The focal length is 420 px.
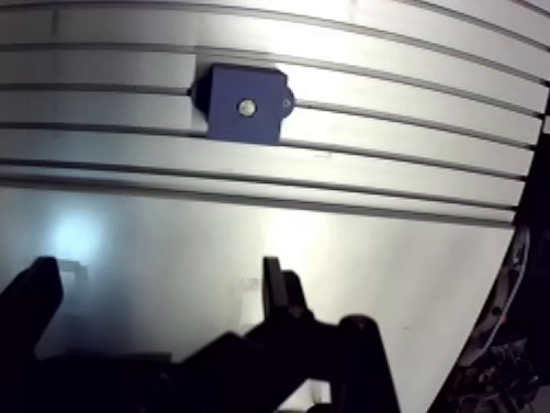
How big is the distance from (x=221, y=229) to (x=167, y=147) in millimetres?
123

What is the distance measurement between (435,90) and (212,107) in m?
0.288

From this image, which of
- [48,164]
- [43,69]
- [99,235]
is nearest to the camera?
[43,69]

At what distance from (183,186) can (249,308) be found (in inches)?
7.76

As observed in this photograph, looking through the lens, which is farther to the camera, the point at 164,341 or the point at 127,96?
the point at 164,341

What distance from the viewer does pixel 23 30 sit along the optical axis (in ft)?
1.321

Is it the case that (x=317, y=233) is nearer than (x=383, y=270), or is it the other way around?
(x=317, y=233)

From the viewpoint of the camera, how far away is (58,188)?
48.1 cm

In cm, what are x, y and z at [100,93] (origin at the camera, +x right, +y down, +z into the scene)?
(-20.2, -13.4, 45.1)

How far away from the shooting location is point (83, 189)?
19.19 inches

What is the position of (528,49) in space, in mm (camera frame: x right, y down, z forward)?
(360, -218, 482)

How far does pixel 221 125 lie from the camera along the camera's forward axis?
41.4 cm

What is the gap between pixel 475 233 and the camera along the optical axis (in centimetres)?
57.8

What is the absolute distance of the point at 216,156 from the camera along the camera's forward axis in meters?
0.501

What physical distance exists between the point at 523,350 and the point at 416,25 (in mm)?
2150

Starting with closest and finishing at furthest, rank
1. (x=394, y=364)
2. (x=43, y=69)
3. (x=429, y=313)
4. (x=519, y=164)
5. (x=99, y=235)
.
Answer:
1. (x=43, y=69)
2. (x=99, y=235)
3. (x=519, y=164)
4. (x=429, y=313)
5. (x=394, y=364)

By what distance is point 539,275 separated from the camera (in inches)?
70.49

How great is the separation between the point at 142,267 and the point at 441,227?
42.0 cm

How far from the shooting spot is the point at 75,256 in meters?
0.519

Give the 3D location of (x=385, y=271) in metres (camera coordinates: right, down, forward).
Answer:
(0.160, 0.092, 0.586)

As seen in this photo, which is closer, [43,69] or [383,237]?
[43,69]

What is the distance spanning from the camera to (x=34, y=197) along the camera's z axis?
1.567ft

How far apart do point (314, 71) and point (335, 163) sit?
0.117 m
